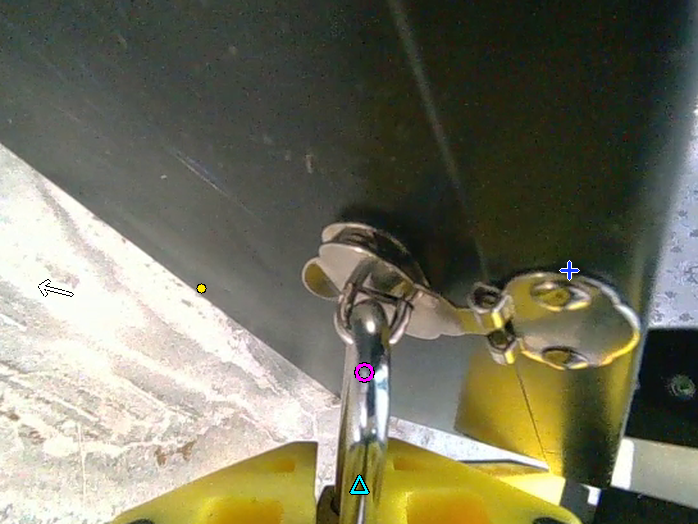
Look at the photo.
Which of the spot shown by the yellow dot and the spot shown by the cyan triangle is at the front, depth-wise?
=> spot shown by the cyan triangle
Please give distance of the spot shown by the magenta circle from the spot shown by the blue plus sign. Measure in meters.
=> 0.028
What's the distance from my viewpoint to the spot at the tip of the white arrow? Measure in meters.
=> 0.081
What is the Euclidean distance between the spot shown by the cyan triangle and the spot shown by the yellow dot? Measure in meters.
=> 0.060
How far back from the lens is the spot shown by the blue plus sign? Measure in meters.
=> 0.063
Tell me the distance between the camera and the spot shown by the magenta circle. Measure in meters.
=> 0.065
